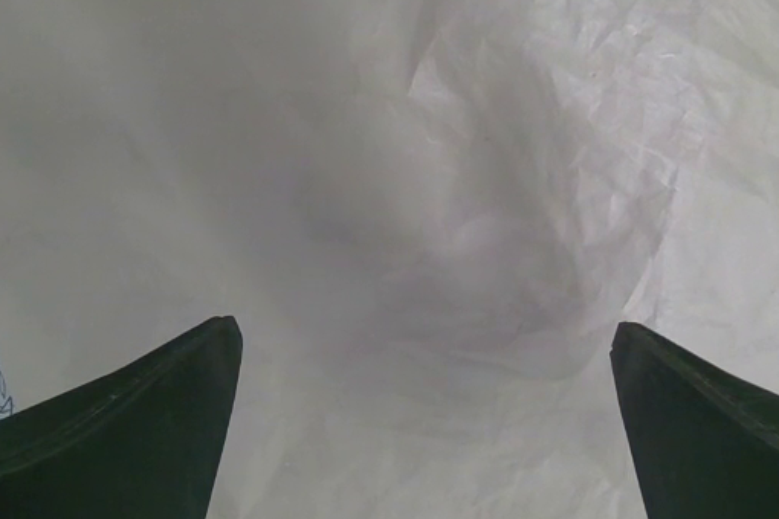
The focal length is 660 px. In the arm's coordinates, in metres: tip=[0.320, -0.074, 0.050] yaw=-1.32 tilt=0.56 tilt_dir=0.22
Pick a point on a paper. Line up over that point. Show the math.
Paper: at (433, 119)
Spot straight below the gripper: (428, 276)
Offset right in the image ≈ 0.001 m
Offset up in the image ≈ 0.044 m
Image right, in the arm's axes = (cos(yaw), sin(yaw)) = (cos(-1.32), sin(-1.32)) = (0.248, -0.969)
Image up, in the arm's axes = (-sin(yaw), cos(yaw)) = (0.969, 0.248)
Move = offset right × image right + offset up × image up = 0.001 × (0.248, -0.969) + 0.044 × (0.969, 0.248) = (0.043, 0.010) m
Target = tip + move = (0.320, -0.074) + (0.043, 0.010) = (0.363, -0.064) m
Distance to move = √(0.043² + 0.010²) = 0.044 m
Lined up already (within 0.02 m)? 0.044 ≥ 0.02, so no
